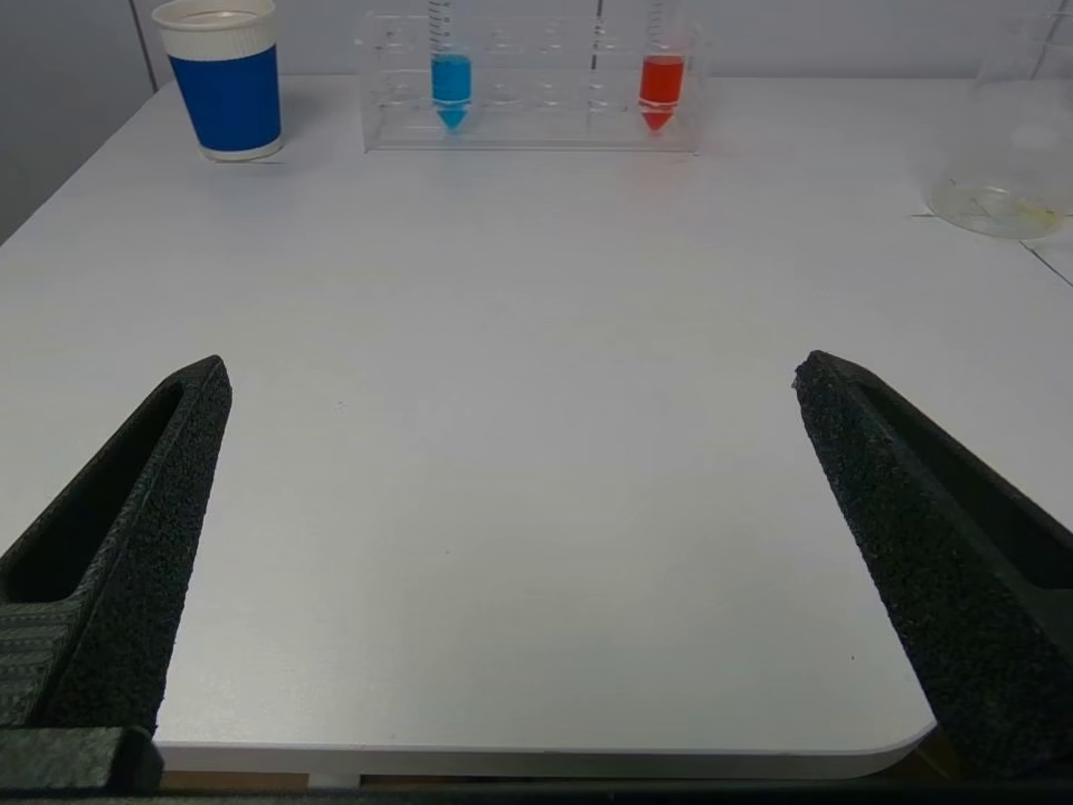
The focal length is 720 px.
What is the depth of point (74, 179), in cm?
48.9
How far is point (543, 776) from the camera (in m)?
0.214
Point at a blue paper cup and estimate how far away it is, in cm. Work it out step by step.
Pixel: (221, 85)
Edges: (178, 82), (277, 76)
Span in the image = √((277 - 178)² + (82 - 76)²) = 99 px
Real span ≈ 6.4 cm
Distance from the camera = focal length · real span / span in the image = 720 · 6.4 / 99 = 46.5 cm
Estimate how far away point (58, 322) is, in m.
0.363
